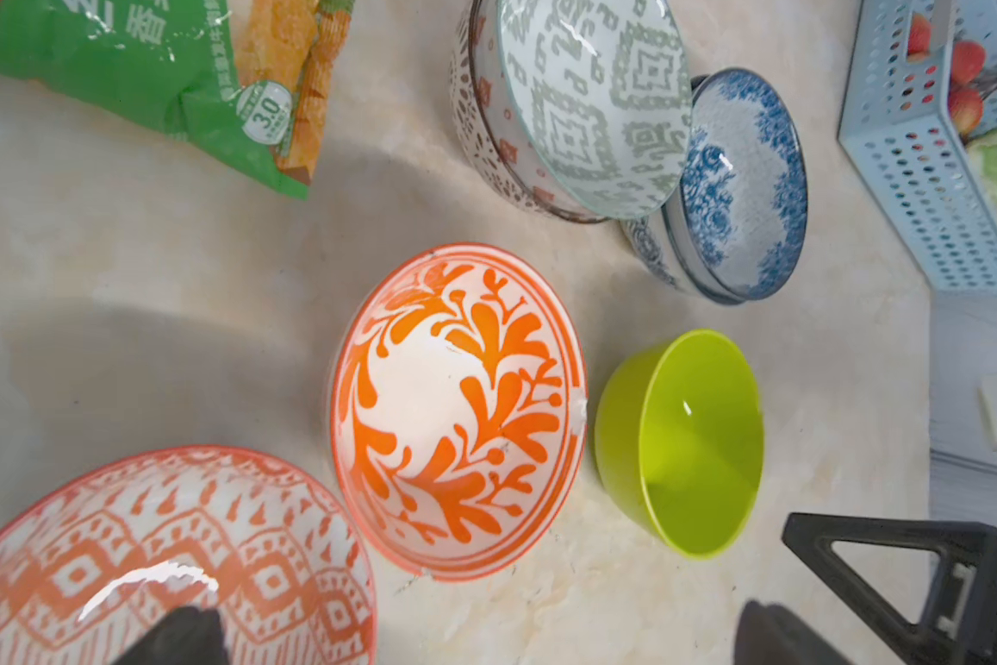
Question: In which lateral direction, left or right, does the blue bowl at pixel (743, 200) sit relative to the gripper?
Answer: Right

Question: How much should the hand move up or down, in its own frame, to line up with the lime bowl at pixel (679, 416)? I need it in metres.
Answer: Down by 0.136 metres

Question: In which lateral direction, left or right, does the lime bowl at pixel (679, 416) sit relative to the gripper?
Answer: Right

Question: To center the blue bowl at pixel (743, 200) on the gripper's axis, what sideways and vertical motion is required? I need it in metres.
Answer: Right by 0.174 metres, down by 0.028 metres

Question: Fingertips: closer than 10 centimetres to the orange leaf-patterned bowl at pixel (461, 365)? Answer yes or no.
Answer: No

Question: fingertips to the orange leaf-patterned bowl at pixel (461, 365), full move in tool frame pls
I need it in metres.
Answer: Right by 0.002 metres, down by 0.058 metres, forward by 0.153 metres

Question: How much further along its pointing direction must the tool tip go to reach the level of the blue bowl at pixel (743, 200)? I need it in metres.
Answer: ~0.274 metres

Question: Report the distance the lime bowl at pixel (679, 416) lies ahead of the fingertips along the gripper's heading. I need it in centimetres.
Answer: ~21.8 centimetres

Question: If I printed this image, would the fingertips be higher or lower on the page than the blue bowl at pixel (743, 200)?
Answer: Lower

